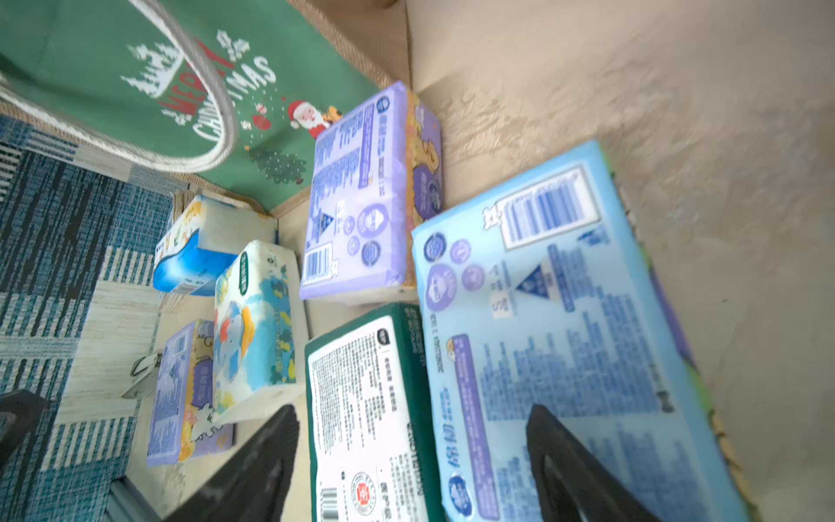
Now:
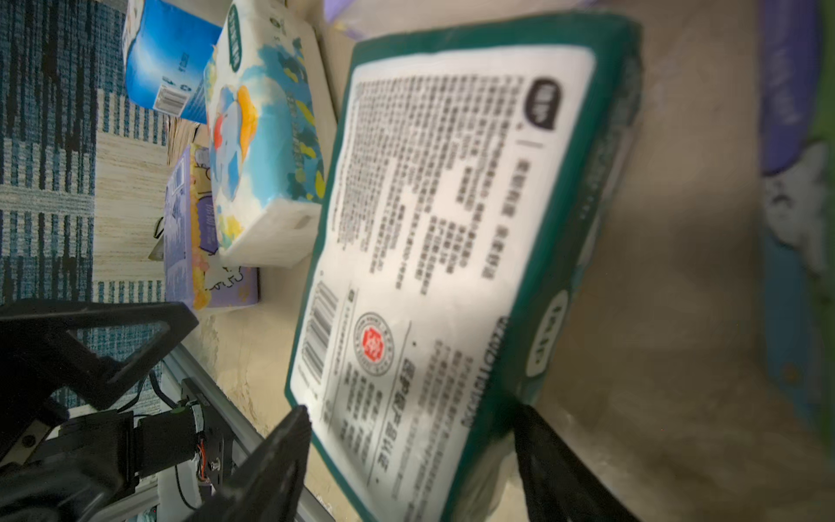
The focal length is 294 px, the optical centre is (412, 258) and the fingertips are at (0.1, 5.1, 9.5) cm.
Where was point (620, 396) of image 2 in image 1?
out of view
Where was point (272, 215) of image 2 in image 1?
[258, 395]
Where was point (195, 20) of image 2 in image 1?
[218, 253]
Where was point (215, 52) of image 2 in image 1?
[228, 273]
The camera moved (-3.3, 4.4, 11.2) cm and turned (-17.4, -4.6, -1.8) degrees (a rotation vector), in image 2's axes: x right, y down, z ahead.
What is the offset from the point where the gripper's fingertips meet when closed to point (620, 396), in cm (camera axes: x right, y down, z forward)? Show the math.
Match in image 1: out of view, so can't triangulate
Estimated depth: about 9.6 cm
Right of the camera: about 6.8 cm
Down from the camera: about 4.2 cm
Offset = (right, down, depth) - fingertips = (6.8, 4.2, 9.6) - (0.1, 5.1, 9.5) = (6.7, -0.9, 0.1) cm
Between the fingers? no
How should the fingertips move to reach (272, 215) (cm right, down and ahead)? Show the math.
Match in image 1: (258, 395)
Lens distortion: small, but non-square pixels can throw off triangulation
Estimated depth: about 16.1 cm
Right of the camera: about -7.7 cm
Down from the camera: about -2.2 cm
Offset = (right, down, depth) - fingertips = (-7.7, -2.2, 16.1) - (0.1, 5.1, 9.5) = (-7.8, -7.3, 6.6) cm
Between the fingers? no
